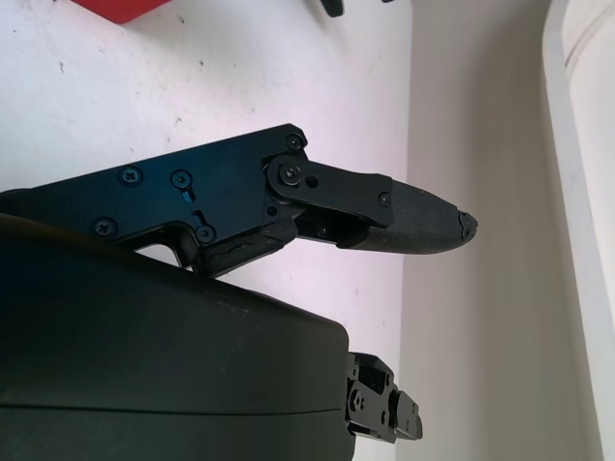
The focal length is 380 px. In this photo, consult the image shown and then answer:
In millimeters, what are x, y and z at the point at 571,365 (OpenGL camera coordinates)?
(454, -232, -635)

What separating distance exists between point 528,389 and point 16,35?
80.6 centimetres

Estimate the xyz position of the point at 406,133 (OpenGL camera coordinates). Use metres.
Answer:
(0.184, 0.181, -0.706)

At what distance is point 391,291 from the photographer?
0.564 meters

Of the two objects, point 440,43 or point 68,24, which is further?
point 440,43

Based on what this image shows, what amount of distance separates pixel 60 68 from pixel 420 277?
2.517 ft

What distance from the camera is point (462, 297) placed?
771 mm

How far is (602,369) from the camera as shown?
489 millimetres

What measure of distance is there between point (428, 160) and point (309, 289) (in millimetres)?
663

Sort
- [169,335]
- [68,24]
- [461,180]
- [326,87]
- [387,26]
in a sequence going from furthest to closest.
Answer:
1. [461,180]
2. [387,26]
3. [326,87]
4. [68,24]
5. [169,335]

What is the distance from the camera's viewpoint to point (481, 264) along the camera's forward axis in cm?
77.3

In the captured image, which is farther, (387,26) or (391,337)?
(387,26)

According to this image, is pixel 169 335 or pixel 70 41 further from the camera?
pixel 70 41

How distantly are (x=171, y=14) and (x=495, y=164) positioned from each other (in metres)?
0.780

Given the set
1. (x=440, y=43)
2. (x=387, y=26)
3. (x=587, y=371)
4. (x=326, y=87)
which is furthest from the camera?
(x=440, y=43)

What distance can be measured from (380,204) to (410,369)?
767mm

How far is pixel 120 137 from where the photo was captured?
19.5 centimetres

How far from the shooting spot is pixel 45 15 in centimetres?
16.6

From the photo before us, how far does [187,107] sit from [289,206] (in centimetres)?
17.6

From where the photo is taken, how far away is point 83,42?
180 mm

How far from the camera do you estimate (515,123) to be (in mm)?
839

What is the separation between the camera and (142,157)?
0.205 meters

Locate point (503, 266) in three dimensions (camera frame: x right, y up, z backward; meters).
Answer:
(0.393, -0.073, -0.752)
